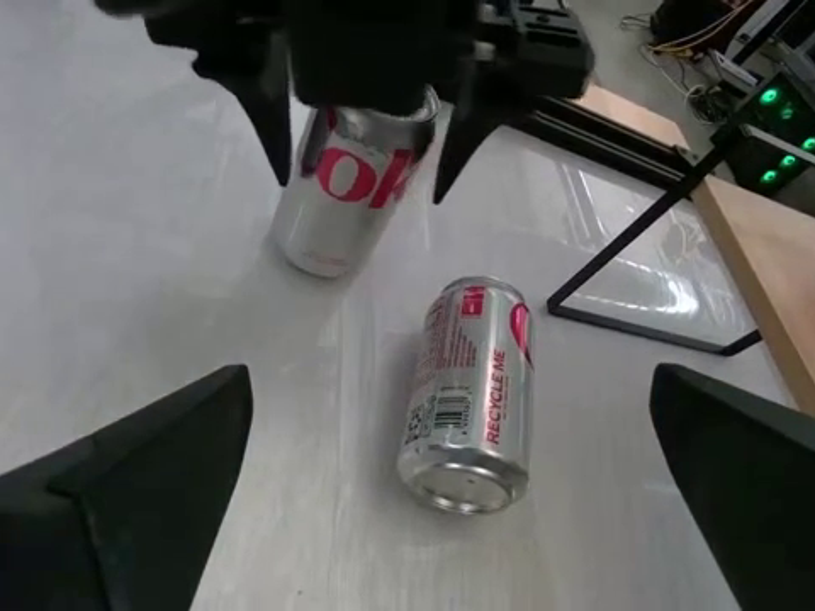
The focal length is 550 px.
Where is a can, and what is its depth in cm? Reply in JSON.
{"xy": [462, 459], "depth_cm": 24.9}
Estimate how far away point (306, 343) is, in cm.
31.8
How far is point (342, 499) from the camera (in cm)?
27.3
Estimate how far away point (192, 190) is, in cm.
34.7
